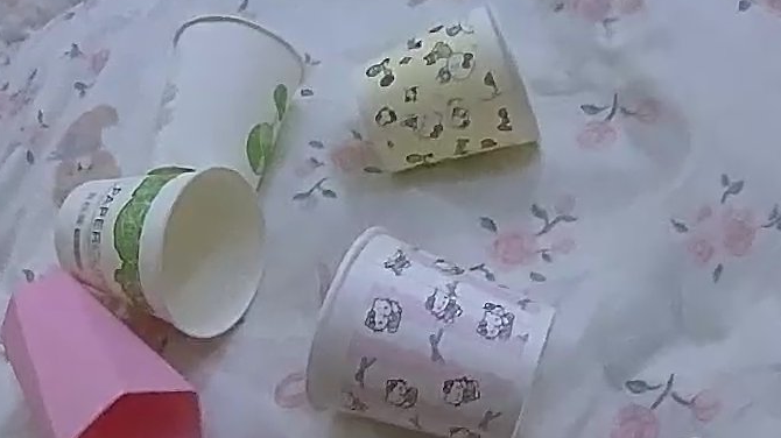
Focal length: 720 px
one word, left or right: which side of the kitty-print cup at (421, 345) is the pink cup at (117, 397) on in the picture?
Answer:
Left
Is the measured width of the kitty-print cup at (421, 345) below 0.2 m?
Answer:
Yes
